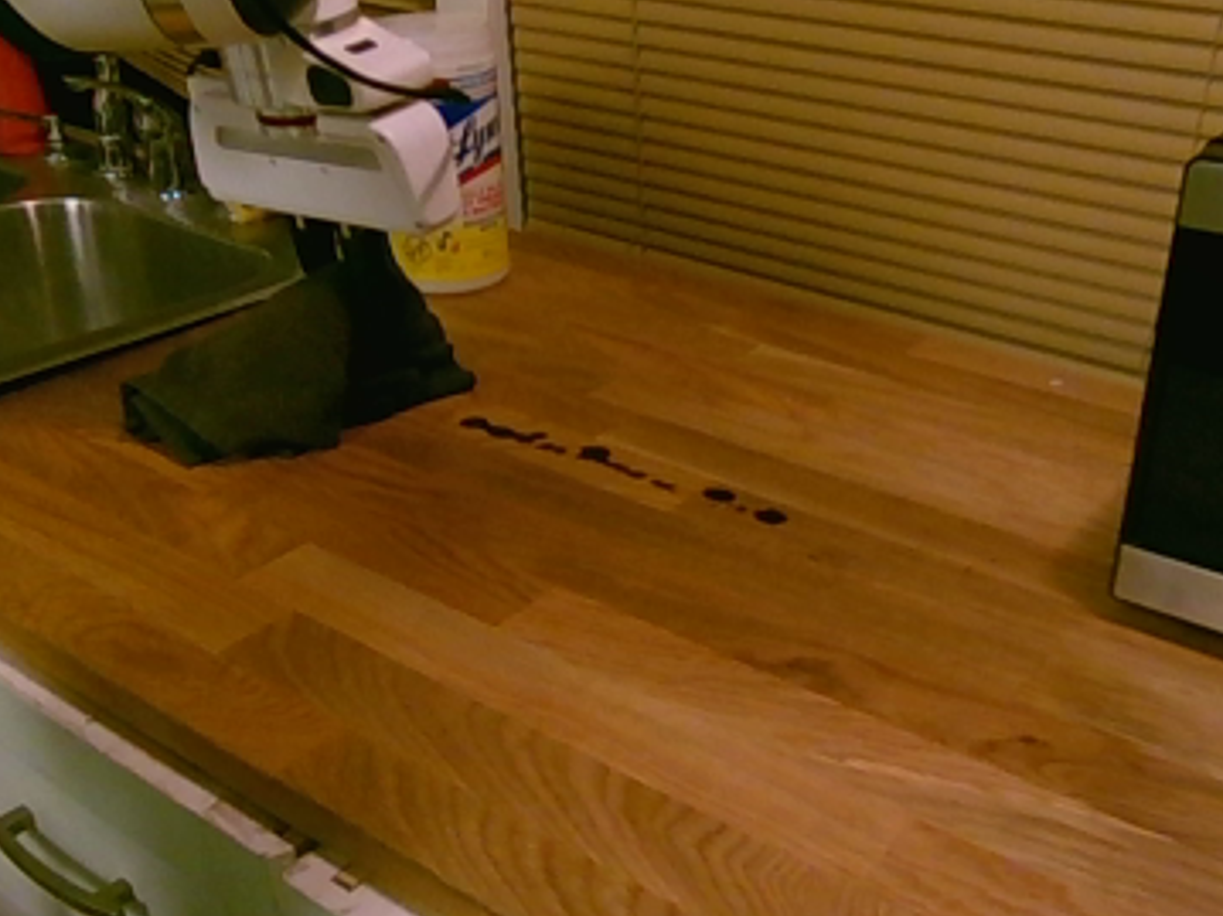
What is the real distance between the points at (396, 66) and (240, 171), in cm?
15.9
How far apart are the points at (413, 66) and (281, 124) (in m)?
0.09
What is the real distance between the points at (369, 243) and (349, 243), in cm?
1.3
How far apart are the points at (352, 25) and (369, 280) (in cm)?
16.0
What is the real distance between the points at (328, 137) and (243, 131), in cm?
7.6
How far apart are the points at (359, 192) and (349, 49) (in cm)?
8.4
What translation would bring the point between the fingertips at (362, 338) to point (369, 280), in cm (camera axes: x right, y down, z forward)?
1.5, -3.1, -4.3
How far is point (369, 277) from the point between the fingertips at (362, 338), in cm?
5.8
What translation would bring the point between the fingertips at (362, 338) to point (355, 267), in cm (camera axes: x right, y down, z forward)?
0.9, -3.9, -5.2
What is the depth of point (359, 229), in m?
0.86
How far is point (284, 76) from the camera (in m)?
0.78
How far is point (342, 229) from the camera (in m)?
0.86
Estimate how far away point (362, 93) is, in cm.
76.5
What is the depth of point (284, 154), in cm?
84.6
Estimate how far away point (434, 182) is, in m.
0.81
